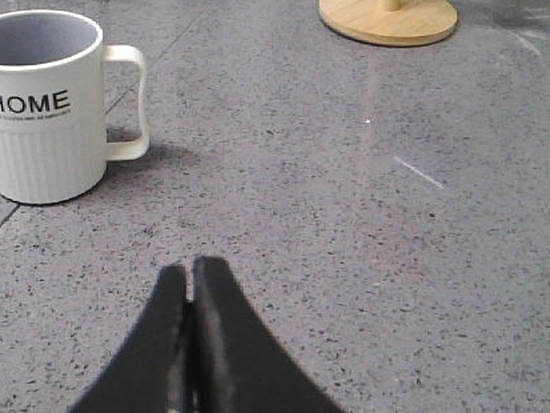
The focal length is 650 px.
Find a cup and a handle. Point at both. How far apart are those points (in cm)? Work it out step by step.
Cup: at (4, 47), depth ≈ 40.8 cm
Handle: at (131, 149), depth ≈ 42.3 cm
Offset in the image plane ≈ 10.0 cm
Depth offset = 42.3 − 40.8 = 1.5 cm
Straight-line distance = √(offset in the image plane² + depth offset²) = √(10.0² + 1.5²) = 10.1 cm
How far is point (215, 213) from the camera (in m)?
0.393
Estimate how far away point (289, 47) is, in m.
0.587
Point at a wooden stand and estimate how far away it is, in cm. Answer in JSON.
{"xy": [389, 12], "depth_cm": 61.9}
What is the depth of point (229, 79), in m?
0.537
